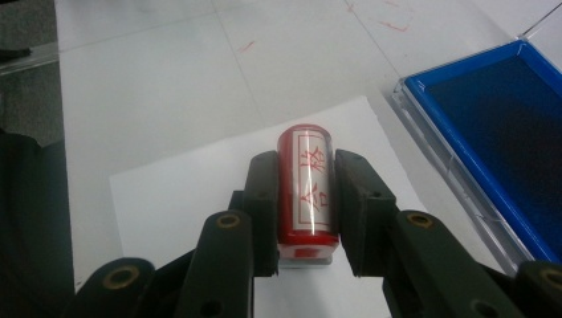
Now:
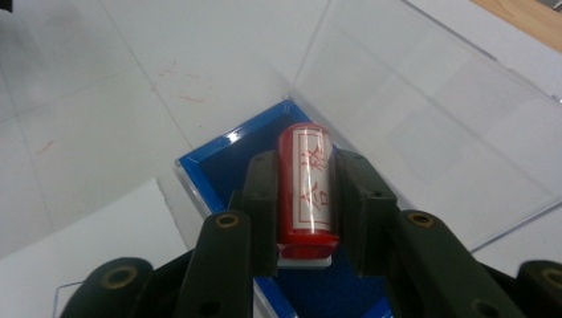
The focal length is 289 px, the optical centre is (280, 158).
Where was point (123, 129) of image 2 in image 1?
[324, 43]
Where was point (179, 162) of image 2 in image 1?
[404, 81]
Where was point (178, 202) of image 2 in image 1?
[389, 124]
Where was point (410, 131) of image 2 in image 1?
out of view
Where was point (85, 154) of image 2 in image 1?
[287, 60]
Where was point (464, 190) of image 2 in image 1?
out of view
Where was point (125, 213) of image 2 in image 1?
[336, 124]
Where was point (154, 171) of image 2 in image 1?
[360, 90]
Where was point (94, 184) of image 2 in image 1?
[300, 90]
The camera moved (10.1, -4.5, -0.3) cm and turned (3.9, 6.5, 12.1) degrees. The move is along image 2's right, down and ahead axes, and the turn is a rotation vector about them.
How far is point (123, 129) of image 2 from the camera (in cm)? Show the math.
In image 1: (324, 43)
Lens distortion: small
Without the rotation = (324, 43) rotated by (-3.9, -6.5, -12.1) degrees = (268, 63)
Shift in x = 268 - 123 = 145 px
Pixels from centre = 268 - 280 = -12 px
Depth = (focal length * move right - pixels from centre * move ahead) / shift = (289 * 10.1 - (-12) * (-0.3)) / 145 = (2918.9 - 3.6) / 145 = 2915.3 / 145 = 20.1 cm
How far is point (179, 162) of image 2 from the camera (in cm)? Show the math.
In image 1: (404, 81)
Lens distortion: small
Without the rotation = (404, 81) rotated by (-3.9, -6.5, -12.1) degrees = (350, 85)
Shift in x = 350 - 179 = 171 px
Pixels from centre = 350 - 280 = 70 px
Depth = (focal length * move right - pixels from centre * move ahead) / shift = (289 * 10.1 - 70 * (-0.3)) / 171 = (2918.9 - (-21)) / 171 = 2939.9 / 171 = 17.2 cm
